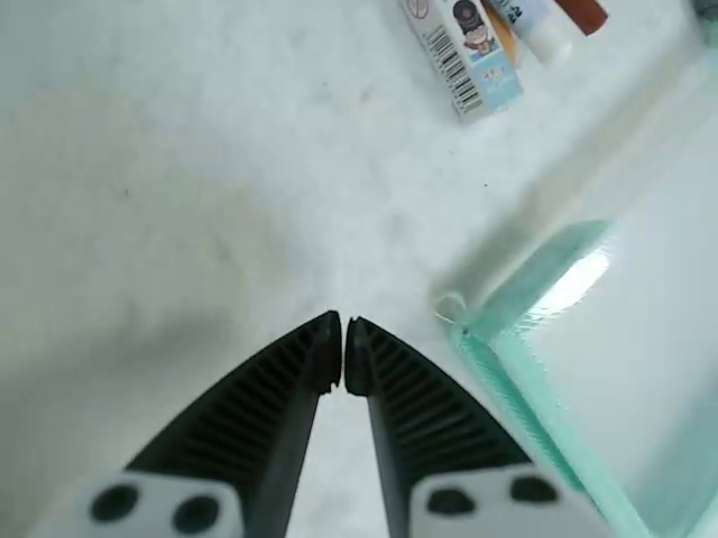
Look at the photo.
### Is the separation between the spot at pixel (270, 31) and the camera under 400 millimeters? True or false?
true

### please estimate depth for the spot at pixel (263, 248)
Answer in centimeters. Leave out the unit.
15.7

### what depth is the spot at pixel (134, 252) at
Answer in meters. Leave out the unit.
0.141

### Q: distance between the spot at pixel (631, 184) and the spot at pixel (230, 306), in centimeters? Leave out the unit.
19.1

